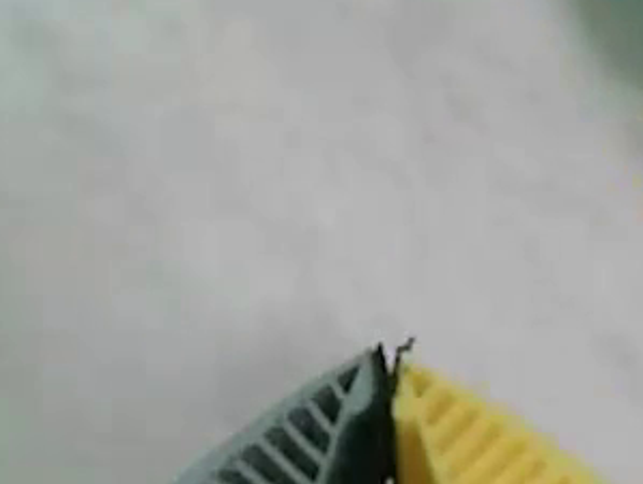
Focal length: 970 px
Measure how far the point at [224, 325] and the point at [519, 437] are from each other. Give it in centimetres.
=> Approximately 7.1 centimetres.
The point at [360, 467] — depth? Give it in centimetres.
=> About 11.4 centimetres from the camera.
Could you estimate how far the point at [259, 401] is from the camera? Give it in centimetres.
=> Somewhere near 16.8 centimetres.
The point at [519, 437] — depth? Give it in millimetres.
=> Around 113 millimetres.
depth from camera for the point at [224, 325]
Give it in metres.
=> Somewhere near 0.171 metres.
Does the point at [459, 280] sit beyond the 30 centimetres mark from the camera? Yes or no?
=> no
